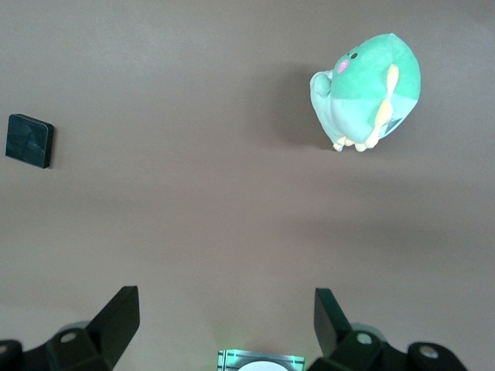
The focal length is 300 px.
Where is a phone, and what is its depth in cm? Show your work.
Pixel: (29, 141)
Endpoints: (26, 162), (32, 117)
Size in pixels = √((32 − 26)² + (162 − 117)²) = 45 px
Physical size ≈ 8.3 cm
Distance = focal length × physical size ÷ size in pixels = 300 × 8.3 ÷ 45 = 55.3 cm
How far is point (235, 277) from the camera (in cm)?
61.4
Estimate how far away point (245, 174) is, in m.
0.554
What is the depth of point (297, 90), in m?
0.509
